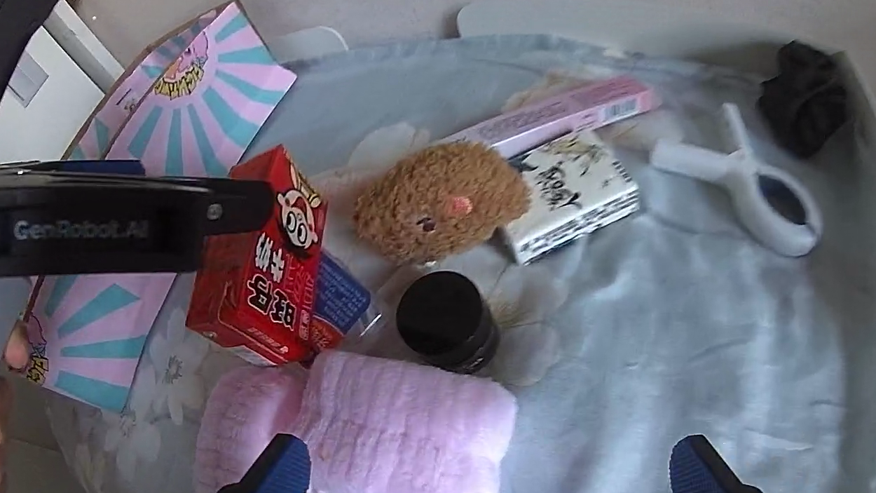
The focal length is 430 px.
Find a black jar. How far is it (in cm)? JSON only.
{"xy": [446, 321], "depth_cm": 16.1}
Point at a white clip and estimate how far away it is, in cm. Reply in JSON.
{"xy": [747, 182], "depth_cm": 16.9}
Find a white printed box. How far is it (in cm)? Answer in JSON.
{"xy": [575, 203], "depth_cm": 17.8}
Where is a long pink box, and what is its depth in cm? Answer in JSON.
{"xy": [558, 116], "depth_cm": 20.0}
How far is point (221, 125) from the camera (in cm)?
25.7
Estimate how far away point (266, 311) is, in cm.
14.7
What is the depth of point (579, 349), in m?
0.171
